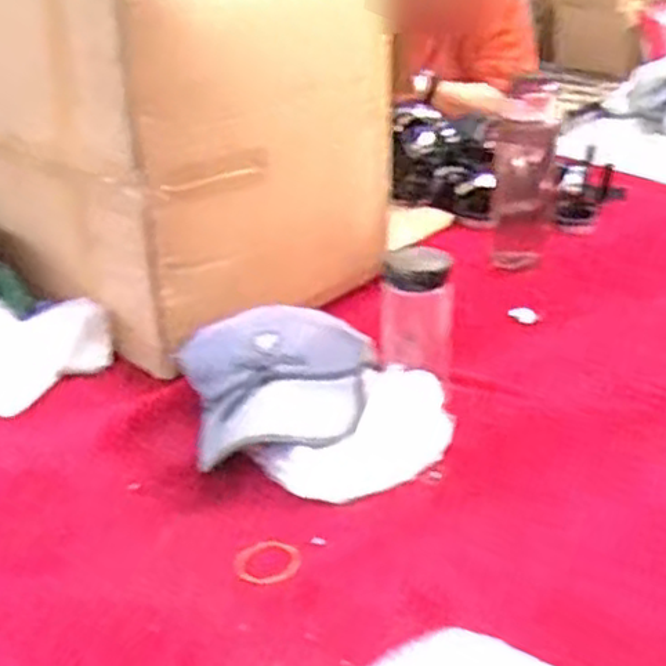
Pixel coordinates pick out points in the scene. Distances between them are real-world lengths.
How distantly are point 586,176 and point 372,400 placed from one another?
0.760m

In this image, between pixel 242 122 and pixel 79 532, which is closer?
pixel 79 532

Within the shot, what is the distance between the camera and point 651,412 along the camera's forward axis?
0.937 m

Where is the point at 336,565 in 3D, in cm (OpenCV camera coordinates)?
(0.3, 19.4, 74.5)

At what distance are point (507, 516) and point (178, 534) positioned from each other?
0.955 ft

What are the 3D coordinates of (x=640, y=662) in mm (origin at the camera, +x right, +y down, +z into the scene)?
(223, 239, 659)

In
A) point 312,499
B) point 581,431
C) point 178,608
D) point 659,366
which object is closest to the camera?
point 178,608

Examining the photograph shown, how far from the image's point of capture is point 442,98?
210.9cm

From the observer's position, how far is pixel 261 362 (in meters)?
0.867

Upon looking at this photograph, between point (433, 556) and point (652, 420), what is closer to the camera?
point (433, 556)

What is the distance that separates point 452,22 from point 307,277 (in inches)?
50.53

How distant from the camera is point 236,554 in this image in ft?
2.457

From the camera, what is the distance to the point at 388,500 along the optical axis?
2.653 feet

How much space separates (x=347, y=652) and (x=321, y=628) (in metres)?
0.029

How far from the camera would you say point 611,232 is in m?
1.518

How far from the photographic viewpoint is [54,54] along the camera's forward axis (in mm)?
947

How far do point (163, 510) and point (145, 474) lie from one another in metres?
0.063

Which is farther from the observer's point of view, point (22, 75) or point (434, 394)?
point (22, 75)

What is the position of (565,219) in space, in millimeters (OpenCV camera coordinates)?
(361, -177, 1397)

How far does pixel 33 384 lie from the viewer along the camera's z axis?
1015 millimetres

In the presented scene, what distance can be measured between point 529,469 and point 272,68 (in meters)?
0.478

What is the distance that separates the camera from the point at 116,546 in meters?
0.771

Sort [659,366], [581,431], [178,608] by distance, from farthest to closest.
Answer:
1. [659,366]
2. [581,431]
3. [178,608]
